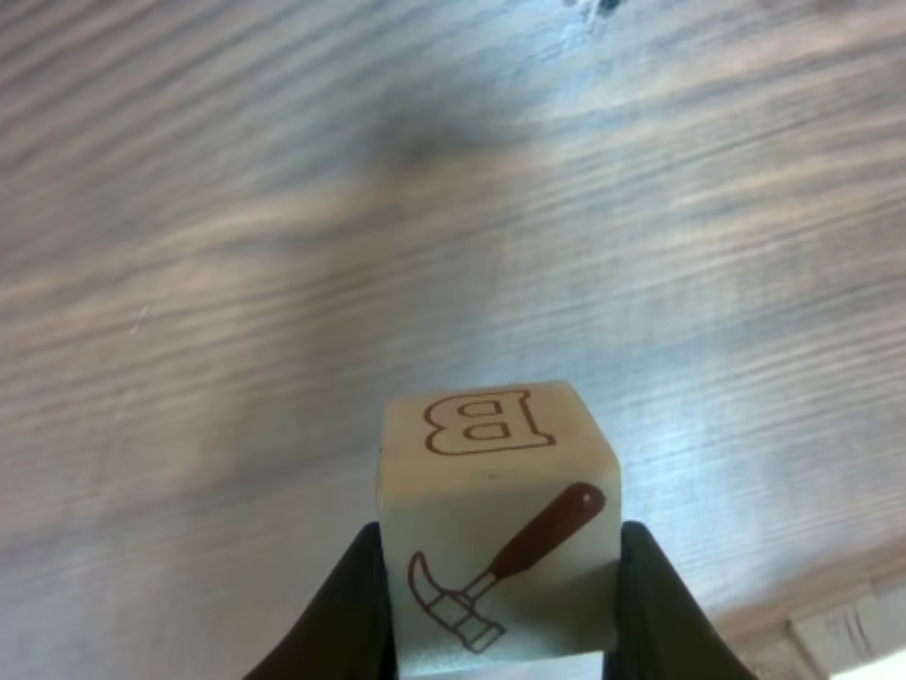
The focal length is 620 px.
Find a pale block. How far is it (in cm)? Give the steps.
Position in the image: (499, 465)
Edge pixels: (384, 539), (620, 512)
Size in the image = √((620 - 384)² + (539 - 512)²) = 238 px
Real size ≈ 2.9 cm
Distance = focal length × real size / size in the image = 620 × 2.9 / 238 = 7.6 cm
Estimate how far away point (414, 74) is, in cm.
15.7
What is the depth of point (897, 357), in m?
0.187
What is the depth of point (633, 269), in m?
0.176
